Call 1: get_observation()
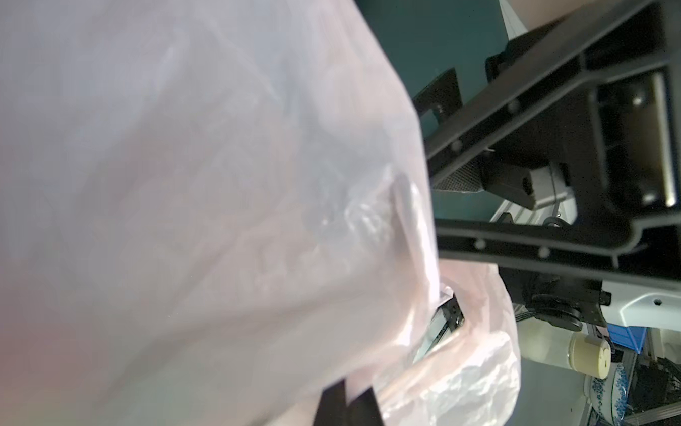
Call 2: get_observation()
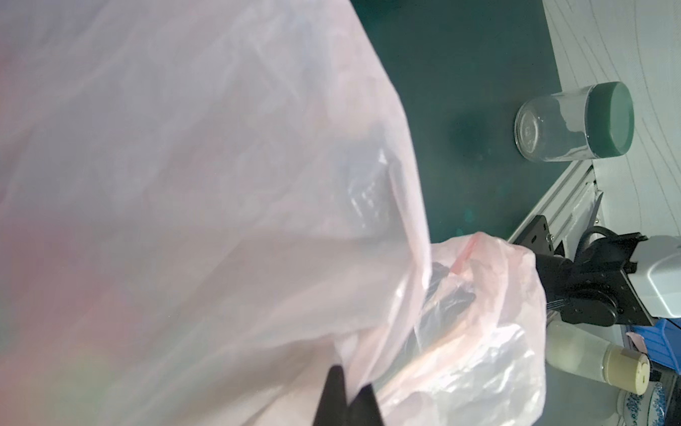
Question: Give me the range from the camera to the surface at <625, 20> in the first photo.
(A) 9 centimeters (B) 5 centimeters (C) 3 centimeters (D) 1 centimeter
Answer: (A) 9 centimeters

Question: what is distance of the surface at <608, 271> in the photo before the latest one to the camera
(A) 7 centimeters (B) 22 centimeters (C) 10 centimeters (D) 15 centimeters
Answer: (C) 10 centimeters

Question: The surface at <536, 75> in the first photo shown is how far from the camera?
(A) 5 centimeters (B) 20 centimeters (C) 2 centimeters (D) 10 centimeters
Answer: (D) 10 centimeters

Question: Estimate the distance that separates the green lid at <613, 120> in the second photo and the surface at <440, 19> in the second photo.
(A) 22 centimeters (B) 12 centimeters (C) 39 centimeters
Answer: (A) 22 centimeters

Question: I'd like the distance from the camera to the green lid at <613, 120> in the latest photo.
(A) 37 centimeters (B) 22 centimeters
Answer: (A) 37 centimeters

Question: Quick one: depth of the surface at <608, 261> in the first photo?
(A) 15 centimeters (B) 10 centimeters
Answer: (B) 10 centimeters

